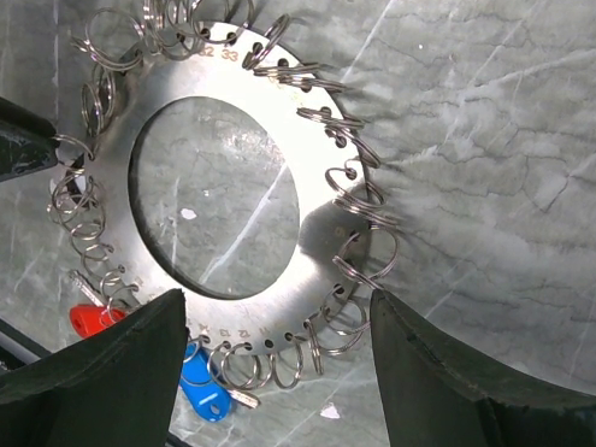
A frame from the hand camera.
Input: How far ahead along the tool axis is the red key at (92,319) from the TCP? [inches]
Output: 2.0 inches
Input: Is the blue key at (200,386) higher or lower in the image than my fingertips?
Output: Lower
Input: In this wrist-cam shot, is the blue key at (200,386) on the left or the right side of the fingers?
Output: Left
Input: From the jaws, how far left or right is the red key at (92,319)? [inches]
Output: Left: 4.2 inches
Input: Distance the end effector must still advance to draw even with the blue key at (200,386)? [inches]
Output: 0.5 inches
